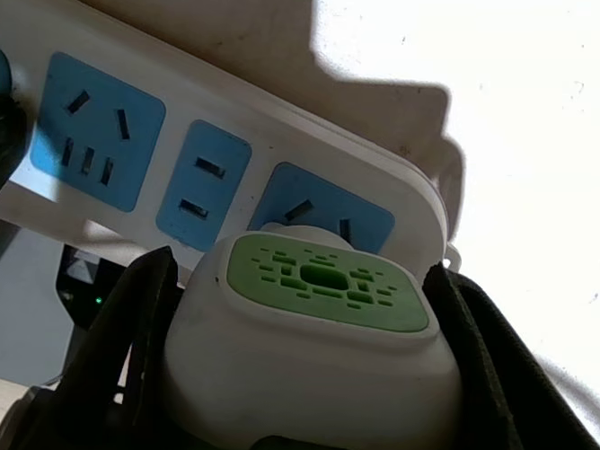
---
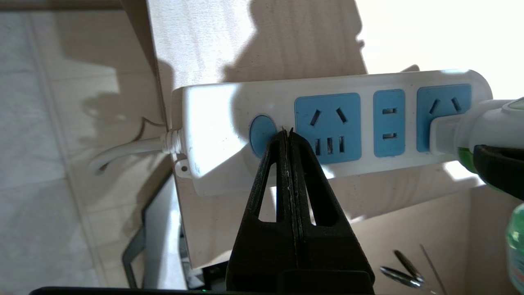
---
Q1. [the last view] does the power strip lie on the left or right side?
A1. Right

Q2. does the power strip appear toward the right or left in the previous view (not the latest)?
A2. Left

